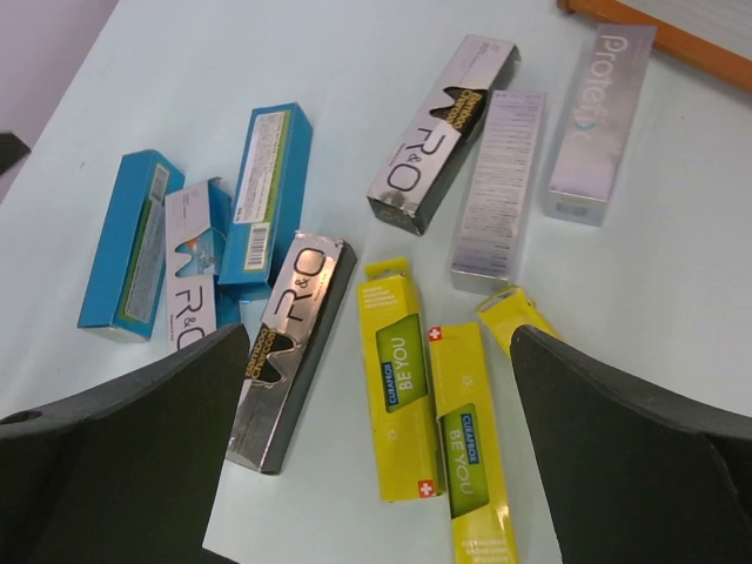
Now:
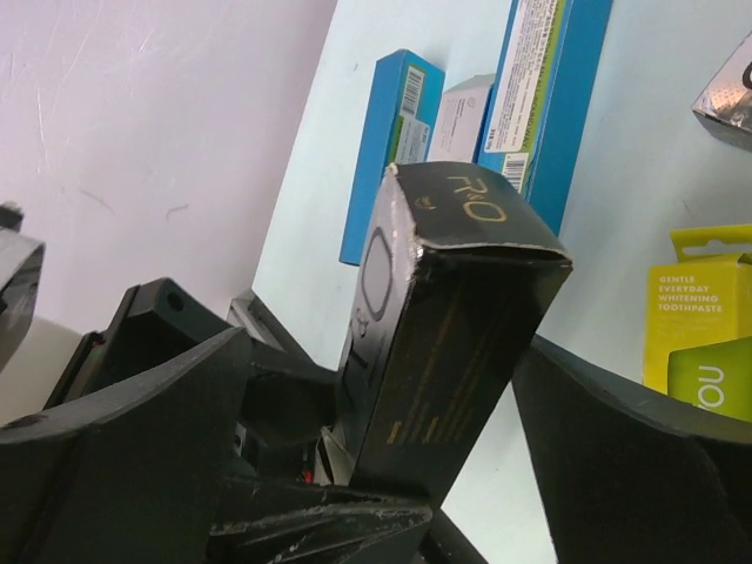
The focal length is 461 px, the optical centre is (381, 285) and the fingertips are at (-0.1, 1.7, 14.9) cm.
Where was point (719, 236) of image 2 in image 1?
[390, 267]
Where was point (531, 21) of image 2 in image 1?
[263, 143]
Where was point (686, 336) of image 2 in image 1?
[382, 320]
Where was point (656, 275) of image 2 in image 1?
[360, 289]
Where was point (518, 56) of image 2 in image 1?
[256, 162]
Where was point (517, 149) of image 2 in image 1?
[260, 220]
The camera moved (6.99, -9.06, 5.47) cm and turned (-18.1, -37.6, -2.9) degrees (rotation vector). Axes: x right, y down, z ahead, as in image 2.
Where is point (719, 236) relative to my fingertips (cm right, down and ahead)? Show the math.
In image 1: (390, 267)
Lens distortion: small
With the camera's turn undone = (390, 267) rotated by (18.1, 37.6, 2.9) degrees = (777, 89)
Shift in y = 89 − 236 = -147 px
Pixels from centre = 89 − 285 = -196 px
Depth = (focal length × move down − pixels from centre × move ahead) ÷ shift = (461 × (-9.06) − (-196) × 5.47) ÷ (-147) = (-4176.66 − (-1072.12)) ÷ (-147) = -3104.54 ÷ (-147) = 21.1 cm
Right of the camera ≈ 15.7 cm
Down from the camera ≈ -2.3 cm
From the fingertips = (right, down, depth) − fingertips = (15.7, -2.3, 21.1) − (-0.1, 1.7, 14.9) = (15.8, -4.0, 6.2) cm
Between the fingers? no
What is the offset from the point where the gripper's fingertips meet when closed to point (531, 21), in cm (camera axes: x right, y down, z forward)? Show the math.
In image 1: (263, 143)
Lens distortion: small
With the camera's turn undone = (263, 143) rotated by (18.1, 37.6, 2.9) degrees = (603, -61)
Shift in y = -61 − 21 = -82 px
Pixels from centre = -61 − 285 = -346 px
Depth = (focal length × move down − pixels from centre × move ahead) ÷ shift = (461 × (-9.06) − (-346) × 5.47) ÷ (-82) = (-4176.66 − (-1892.62)) ÷ (-82) = -2284.04 ÷ (-82) = 27.9 cm
Right of the camera ≈ 9.2 cm
Down from the camera ≈ -16.2 cm
From the fingertips = (right, down, depth) − fingertips = (9.2, -16.2, 27.9) − (-0.1, 1.7, 14.9) = (9.3, -17.9, 13.0) cm
Between the fingers? no
